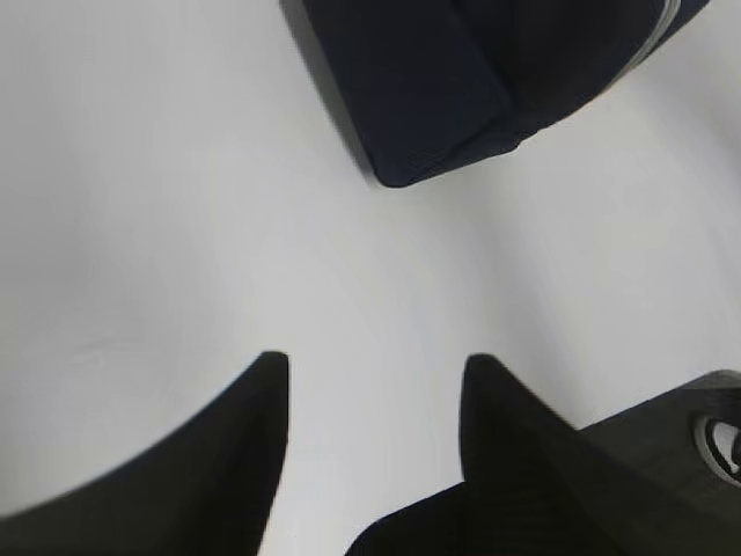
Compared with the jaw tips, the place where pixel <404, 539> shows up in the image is lower.
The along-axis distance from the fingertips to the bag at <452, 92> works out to 0.269 metres.
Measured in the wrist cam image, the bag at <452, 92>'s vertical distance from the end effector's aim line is 0.042 metres up.
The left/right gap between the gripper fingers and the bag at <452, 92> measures 0.047 metres right.
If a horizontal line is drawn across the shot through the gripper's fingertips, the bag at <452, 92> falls above it.
